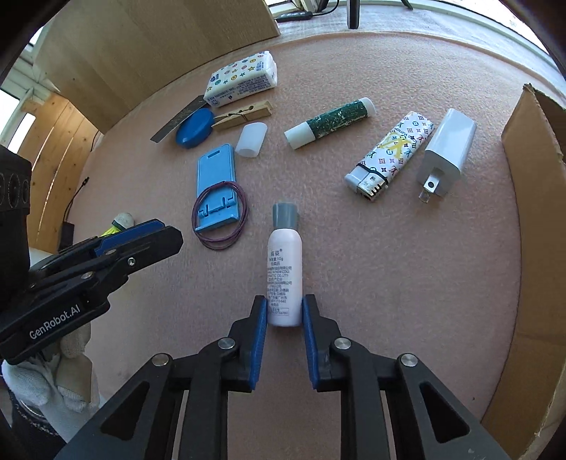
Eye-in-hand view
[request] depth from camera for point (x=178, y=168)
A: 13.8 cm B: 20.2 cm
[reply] B
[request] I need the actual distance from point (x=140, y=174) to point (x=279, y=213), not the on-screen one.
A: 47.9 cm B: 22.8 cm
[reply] B
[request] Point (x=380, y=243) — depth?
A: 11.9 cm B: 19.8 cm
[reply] A
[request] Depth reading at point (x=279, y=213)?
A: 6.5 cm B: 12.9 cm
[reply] B
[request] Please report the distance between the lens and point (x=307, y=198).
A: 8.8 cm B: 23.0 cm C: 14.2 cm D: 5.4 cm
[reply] C
